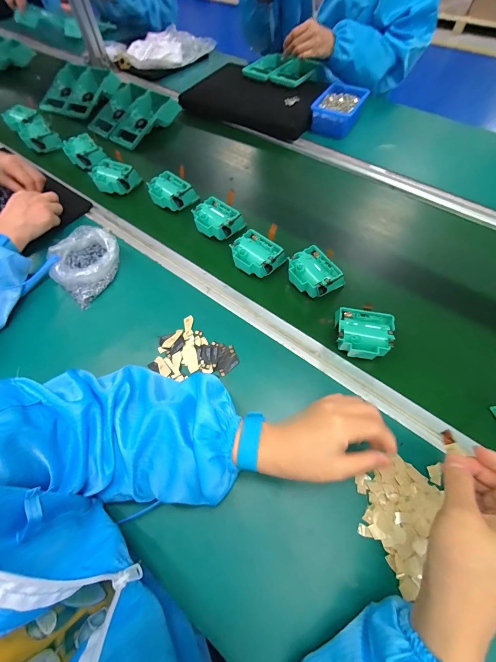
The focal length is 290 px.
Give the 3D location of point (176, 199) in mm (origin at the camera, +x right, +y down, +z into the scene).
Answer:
(-138, -254, 554)

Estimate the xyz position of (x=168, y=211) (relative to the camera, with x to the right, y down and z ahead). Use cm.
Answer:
(-16.1, -24.0, 58.0)

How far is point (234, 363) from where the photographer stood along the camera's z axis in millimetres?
414

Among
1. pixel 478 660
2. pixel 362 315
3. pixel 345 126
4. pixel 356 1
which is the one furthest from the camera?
pixel 356 1

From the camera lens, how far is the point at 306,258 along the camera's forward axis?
464 millimetres

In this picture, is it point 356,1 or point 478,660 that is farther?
point 356,1

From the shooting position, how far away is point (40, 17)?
3.597 ft

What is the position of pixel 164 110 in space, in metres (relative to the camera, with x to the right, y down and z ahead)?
(-0.207, -0.549, 0.716)

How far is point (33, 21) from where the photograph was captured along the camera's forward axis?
3.641 ft

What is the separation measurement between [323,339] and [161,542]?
0.328m

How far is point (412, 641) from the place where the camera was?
0.705 feet

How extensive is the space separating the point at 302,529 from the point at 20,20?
1.773m

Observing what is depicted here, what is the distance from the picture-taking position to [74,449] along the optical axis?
0.288 m

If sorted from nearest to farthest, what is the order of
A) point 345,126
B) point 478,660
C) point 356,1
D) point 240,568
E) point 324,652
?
1. point 478,660
2. point 324,652
3. point 240,568
4. point 345,126
5. point 356,1

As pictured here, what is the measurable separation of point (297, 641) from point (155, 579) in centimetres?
15.6

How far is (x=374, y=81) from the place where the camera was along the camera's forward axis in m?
0.800

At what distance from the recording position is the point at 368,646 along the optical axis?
24.3 centimetres

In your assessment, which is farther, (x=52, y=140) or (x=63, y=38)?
(x=63, y=38)

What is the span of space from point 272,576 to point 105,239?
1.737ft

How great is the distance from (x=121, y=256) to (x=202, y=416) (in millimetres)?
362

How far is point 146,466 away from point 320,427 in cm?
18.3

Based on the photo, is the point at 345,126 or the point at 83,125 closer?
the point at 345,126

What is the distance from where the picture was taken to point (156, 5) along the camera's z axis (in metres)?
1.128
